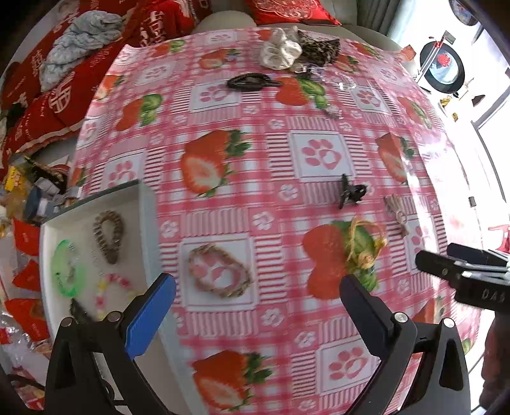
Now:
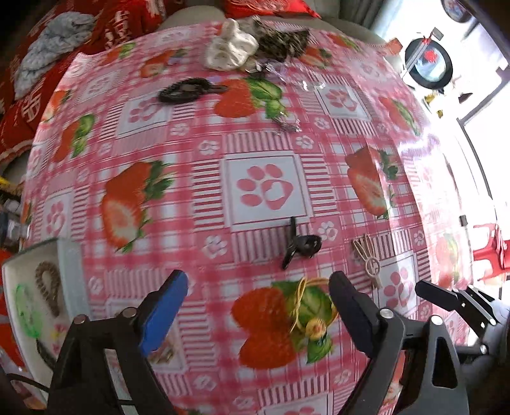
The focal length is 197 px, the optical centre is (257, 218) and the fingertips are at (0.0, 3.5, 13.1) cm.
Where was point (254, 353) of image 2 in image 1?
[318, 282]
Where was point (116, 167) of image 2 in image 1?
[194, 133]
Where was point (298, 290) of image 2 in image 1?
[351, 227]
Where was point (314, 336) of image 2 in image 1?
[365, 266]
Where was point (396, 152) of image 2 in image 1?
[412, 139]
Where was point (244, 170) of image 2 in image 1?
[306, 141]
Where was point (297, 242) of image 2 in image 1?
[350, 189]
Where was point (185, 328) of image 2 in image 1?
[261, 259]
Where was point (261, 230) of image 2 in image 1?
[321, 182]
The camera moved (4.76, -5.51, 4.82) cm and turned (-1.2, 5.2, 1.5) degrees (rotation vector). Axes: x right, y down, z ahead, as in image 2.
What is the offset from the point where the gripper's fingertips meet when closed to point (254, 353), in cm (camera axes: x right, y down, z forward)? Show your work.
Same point in image 1: (318, 282)
Lens distortion: too large to triangulate
Depth ≈ 13.6 cm
Right of the camera ≈ -0.3 cm
Down from the camera ≈ 11.3 cm
From the fingertips = (right, down, depth) - fingertips = (-0.3, 11.3, 13.6) - (0.0, 3.5, 13.1) = (-0.3, 7.8, 0.5) cm
Between the fingers? no
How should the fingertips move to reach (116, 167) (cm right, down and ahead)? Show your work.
Same point in image 1: (194, 133)
Lens distortion: too large to triangulate
Depth ≈ 16.3 cm
Right of the camera ≈ -14.8 cm
Down from the camera ≈ -5.3 cm
From the fingertips = (right, down, depth) - fingertips = (-14.8, -5.3, 16.3) - (0.0, 3.5, 13.1) = (-14.8, -8.8, 3.2) cm
Between the fingers? no
